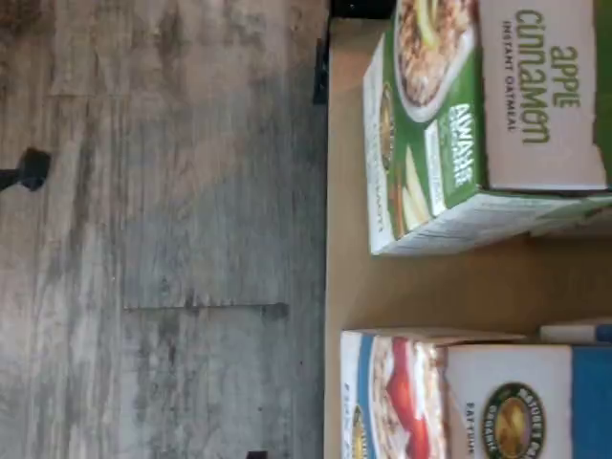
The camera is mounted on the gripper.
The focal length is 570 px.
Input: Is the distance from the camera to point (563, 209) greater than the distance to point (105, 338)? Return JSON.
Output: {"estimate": false}
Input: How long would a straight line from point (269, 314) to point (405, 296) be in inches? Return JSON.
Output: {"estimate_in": 4.9}
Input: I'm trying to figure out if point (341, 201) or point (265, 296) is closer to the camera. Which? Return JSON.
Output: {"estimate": "point (341, 201)"}
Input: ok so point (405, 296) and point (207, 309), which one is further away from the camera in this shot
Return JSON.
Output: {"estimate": "point (207, 309)"}
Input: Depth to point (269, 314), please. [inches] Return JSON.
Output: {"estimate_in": 18.2}
